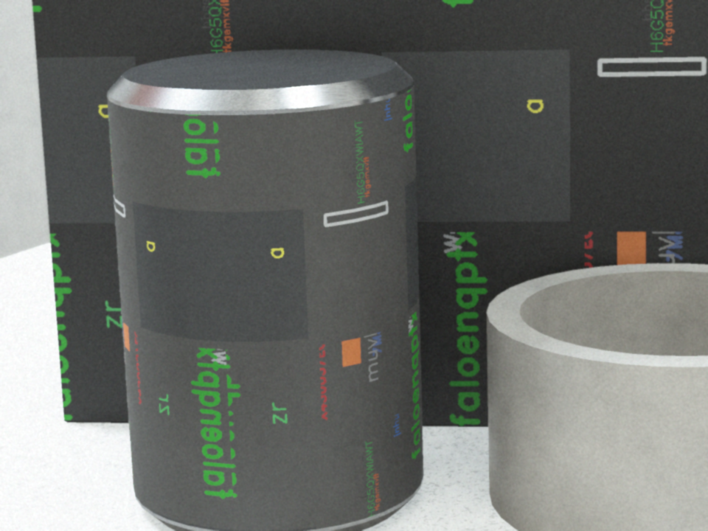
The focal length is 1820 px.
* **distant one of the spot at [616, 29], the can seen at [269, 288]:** the spot at [616, 29]
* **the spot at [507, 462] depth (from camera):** 44.1 cm
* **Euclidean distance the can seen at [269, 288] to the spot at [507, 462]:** 7.5 cm
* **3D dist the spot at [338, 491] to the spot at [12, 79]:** 248.8 cm
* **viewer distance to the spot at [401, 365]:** 44.0 cm
